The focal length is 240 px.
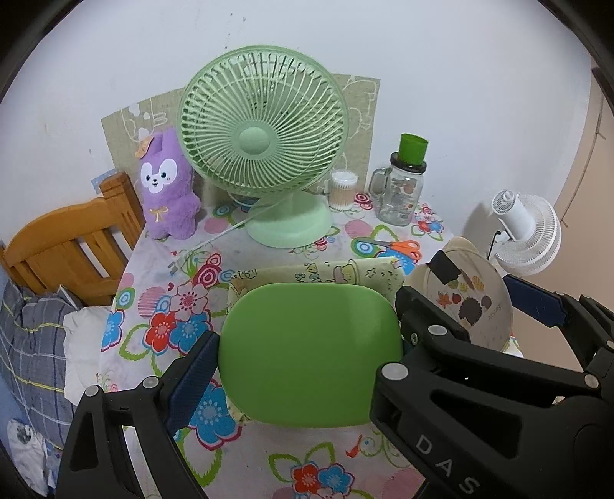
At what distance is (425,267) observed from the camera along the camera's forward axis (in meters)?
0.124

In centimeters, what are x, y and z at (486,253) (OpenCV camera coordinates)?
(59.1, -4.9, 62.8)

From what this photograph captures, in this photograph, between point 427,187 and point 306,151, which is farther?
point 427,187

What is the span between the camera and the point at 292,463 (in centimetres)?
20.2

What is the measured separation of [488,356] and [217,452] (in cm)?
29.4

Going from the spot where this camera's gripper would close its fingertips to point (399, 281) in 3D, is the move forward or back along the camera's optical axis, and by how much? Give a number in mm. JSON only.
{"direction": "forward", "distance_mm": 132}

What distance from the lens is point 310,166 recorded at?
28.1 centimetres

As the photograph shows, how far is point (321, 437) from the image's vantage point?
225 millimetres

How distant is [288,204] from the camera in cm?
43.7

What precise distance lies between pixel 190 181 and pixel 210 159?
0.177 metres

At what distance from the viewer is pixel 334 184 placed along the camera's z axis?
0.468m

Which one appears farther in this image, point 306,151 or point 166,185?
point 166,185

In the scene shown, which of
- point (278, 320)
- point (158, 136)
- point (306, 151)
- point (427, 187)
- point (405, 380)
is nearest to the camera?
point (405, 380)

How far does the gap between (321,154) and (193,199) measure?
288mm

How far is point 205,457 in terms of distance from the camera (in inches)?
7.70

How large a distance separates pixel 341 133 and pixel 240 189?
0.521 ft

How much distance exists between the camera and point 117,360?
0.262m

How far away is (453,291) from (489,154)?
0.720 meters

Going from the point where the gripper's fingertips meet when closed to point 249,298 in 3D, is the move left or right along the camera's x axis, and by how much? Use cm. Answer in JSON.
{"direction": "left", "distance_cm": 3.1}

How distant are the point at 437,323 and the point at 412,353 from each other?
2.0cm

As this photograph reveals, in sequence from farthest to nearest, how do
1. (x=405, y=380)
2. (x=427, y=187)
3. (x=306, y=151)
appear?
(x=427, y=187) > (x=306, y=151) > (x=405, y=380)

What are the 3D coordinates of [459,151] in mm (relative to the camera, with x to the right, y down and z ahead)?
(421, -330, 506)

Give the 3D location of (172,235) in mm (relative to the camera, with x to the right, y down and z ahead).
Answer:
(-288, -69, 433)

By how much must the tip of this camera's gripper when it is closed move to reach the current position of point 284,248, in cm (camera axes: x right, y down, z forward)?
(-4.5, -7.2, 29.6)

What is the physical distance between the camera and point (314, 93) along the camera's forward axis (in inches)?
7.96

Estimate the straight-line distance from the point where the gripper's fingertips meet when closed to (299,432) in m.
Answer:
0.186

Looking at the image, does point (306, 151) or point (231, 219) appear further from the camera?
point (231, 219)
